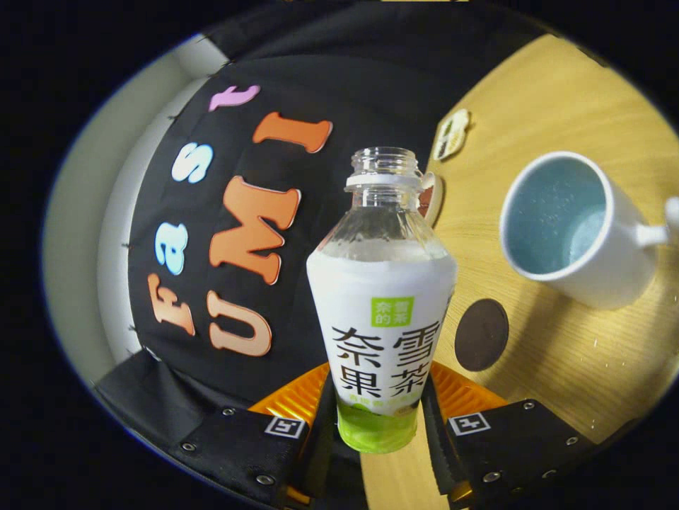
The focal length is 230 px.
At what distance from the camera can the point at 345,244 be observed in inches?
3.23

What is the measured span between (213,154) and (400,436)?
42.48 inches

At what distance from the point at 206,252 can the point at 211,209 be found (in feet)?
0.61

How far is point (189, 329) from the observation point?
832 millimetres

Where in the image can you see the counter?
[556, 106]

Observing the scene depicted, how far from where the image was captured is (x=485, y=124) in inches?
14.75

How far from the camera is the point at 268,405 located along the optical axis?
8.7 cm

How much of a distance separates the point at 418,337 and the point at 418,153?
835 millimetres

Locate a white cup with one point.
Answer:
[573,230]

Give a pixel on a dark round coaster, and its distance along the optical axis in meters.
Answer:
(482,334), 0.252 meters

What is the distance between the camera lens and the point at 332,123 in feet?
2.43

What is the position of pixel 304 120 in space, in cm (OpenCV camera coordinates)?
(-15.9, -59.1, 74.4)

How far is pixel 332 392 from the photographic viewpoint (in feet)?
0.34

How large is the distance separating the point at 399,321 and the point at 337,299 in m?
0.02

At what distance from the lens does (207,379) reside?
2.767 feet

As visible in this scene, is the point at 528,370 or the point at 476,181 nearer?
the point at 528,370

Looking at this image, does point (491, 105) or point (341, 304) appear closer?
point (341, 304)

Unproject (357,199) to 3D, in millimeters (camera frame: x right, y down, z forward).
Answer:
(7, -26, 91)

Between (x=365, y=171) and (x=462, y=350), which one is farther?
(x=462, y=350)

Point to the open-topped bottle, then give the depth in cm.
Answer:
[380,304], 7.3 cm

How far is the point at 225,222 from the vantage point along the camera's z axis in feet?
2.54
